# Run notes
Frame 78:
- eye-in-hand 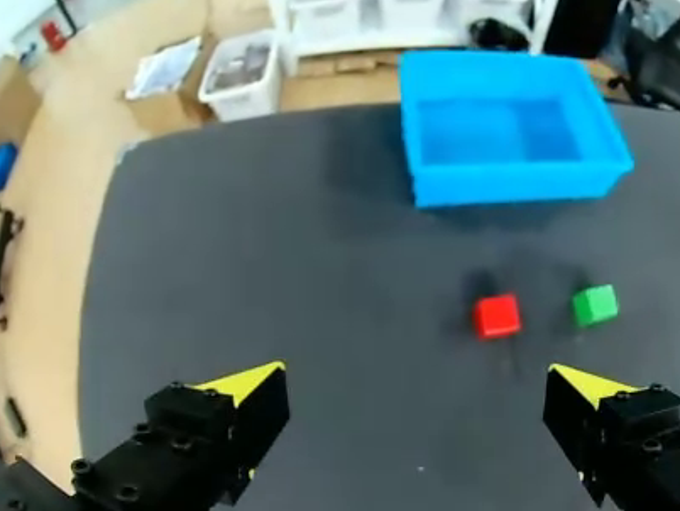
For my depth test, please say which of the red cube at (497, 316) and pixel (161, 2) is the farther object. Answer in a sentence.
Measured from the camera, the farther of the red cube at (497, 316) and pixel (161, 2) is pixel (161, 2).

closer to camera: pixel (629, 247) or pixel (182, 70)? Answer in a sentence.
Of pixel (629, 247) and pixel (182, 70), the camera is closer to pixel (629, 247).

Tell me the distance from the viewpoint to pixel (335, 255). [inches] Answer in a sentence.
The range from the camera to pixel (335, 255) is 13.4 inches.

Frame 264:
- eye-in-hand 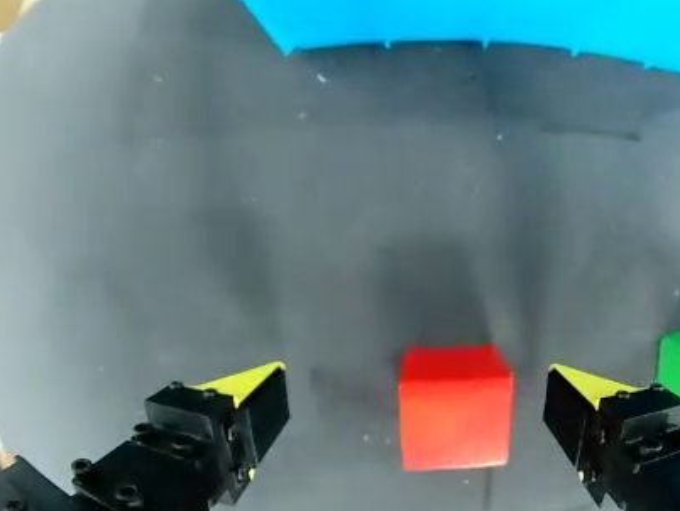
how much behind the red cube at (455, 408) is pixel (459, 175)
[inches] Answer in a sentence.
Pixel (459, 175) sits deeper in the scene than the red cube at (455, 408), by 0.9 inches.

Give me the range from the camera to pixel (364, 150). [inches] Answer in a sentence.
Along the camera's viewing axis, pixel (364, 150) is 4.4 inches out.

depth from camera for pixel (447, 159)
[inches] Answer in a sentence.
Along the camera's viewing axis, pixel (447, 159) is 4.2 inches out.

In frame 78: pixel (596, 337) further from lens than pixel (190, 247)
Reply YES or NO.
NO

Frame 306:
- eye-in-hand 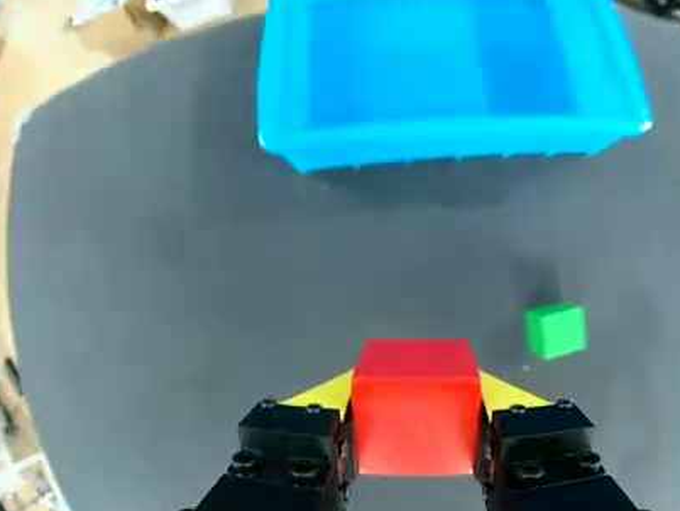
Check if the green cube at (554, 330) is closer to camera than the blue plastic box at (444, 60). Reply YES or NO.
YES

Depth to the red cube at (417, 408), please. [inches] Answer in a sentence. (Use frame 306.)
The range from the camera to the red cube at (417, 408) is 3.6 inches.

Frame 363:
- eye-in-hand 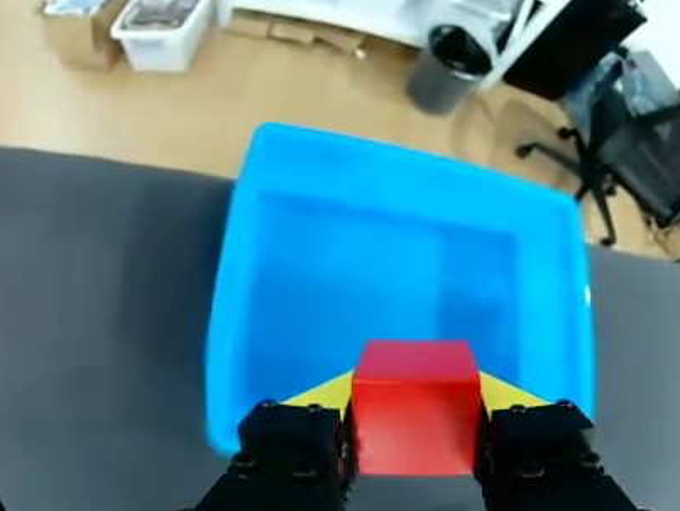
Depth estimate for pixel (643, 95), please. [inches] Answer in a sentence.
From where the picture was taken, pixel (643, 95) is about 39.8 inches away.

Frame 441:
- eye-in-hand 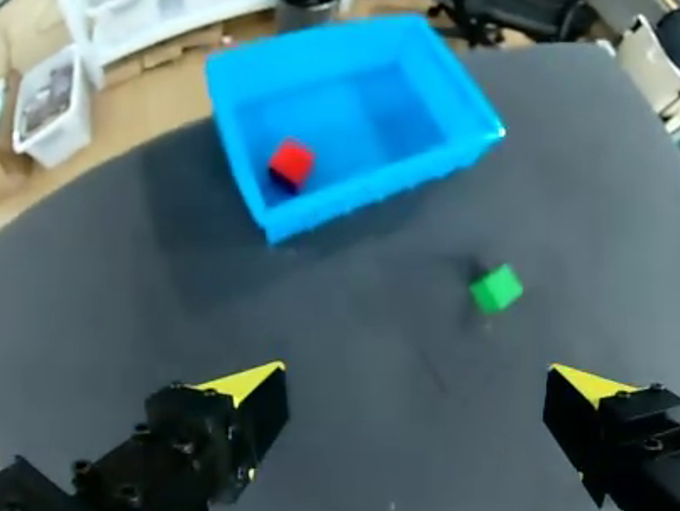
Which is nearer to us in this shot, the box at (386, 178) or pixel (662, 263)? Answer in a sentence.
Of the box at (386, 178) and pixel (662, 263), the lower depth value goes to the box at (386, 178).

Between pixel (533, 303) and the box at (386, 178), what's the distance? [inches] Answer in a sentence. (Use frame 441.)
In the real scene, pixel (533, 303) and the box at (386, 178) are separated by 7.8 inches, point to point.

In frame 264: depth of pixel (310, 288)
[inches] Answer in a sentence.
Relative to the camera, pixel (310, 288) sits at a depth of 4.6 inches.

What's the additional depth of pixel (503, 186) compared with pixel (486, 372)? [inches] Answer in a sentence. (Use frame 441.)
Taking pixel (486, 372) as the reference, pixel (503, 186) is farther away by 2.3 inches.

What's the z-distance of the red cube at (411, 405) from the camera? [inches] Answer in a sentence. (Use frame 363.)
Along the camera's viewing axis, the red cube at (411, 405) is 3.6 inches out.

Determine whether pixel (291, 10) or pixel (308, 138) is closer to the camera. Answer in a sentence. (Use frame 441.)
Of pixel (291, 10) and pixel (308, 138), the camera is closer to pixel (308, 138).

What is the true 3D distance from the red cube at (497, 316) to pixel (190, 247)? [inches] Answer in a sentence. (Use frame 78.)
The direct distance between the red cube at (497, 316) and pixel (190, 247) works out to 12.3 inches.

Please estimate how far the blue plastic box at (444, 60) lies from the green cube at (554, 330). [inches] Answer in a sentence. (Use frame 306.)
The distance of the blue plastic box at (444, 60) from the green cube at (554, 330) is about 8.1 inches.

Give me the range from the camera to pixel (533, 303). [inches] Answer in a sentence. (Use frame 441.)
The range from the camera to pixel (533, 303) is 12.4 inches.

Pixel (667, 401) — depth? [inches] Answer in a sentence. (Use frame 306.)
The range from the camera to pixel (667, 401) is 7.6 inches.

